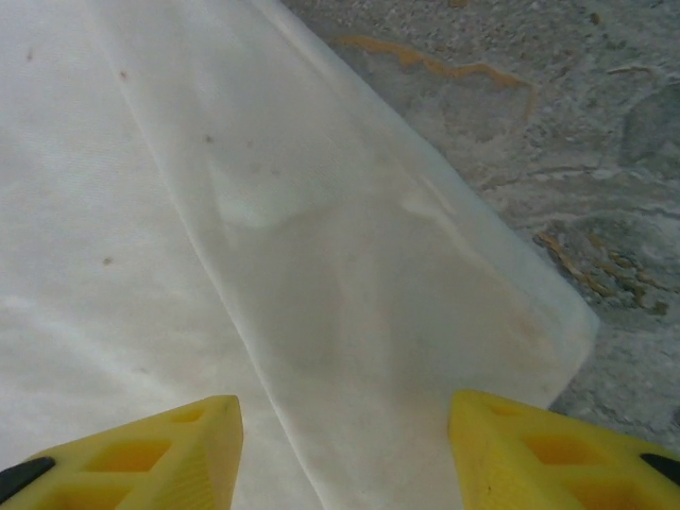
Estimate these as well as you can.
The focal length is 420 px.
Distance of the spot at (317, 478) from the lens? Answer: 12cm
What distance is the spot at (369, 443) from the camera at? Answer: 11cm
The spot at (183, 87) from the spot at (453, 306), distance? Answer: 9cm
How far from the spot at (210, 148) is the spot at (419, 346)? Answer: 7cm
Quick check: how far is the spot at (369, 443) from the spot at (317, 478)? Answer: 2cm
